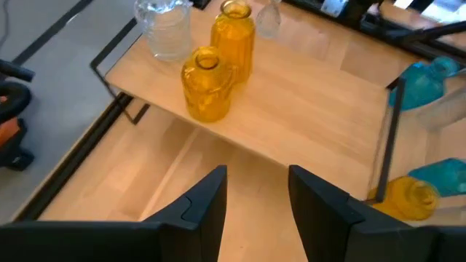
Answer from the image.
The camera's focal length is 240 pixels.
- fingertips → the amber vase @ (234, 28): 8.8 inches.
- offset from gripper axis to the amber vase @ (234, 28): 0.5 inches left / 3.0 inches up.
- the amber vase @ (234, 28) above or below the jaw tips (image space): Above.
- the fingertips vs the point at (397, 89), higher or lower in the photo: Lower.
